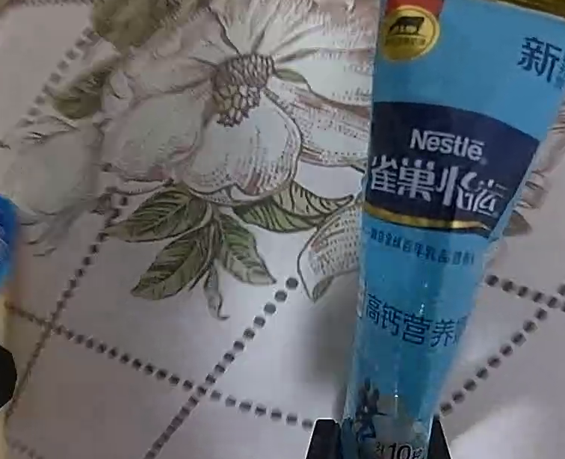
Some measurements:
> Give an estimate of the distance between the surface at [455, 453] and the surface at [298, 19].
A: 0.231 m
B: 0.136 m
B
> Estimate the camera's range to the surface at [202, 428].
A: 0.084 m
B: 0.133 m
B
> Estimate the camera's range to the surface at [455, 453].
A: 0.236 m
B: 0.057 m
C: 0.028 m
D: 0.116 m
D
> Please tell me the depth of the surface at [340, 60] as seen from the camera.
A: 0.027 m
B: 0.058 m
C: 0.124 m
C
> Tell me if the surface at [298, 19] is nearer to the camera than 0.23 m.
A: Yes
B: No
A
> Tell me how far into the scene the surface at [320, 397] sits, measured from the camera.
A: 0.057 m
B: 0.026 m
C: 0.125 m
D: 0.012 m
C
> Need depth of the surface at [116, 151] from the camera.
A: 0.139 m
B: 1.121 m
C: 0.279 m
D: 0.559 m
A
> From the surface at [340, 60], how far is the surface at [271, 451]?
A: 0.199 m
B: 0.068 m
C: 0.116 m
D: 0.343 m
C
